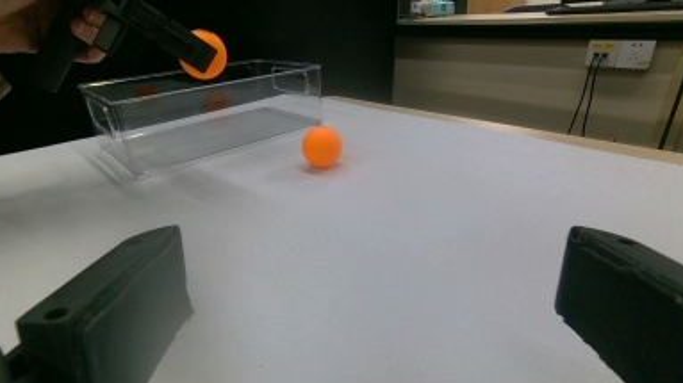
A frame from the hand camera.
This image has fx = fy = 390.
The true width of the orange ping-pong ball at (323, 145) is 4.0 cm.
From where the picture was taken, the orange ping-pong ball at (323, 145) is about 37.1 cm away.
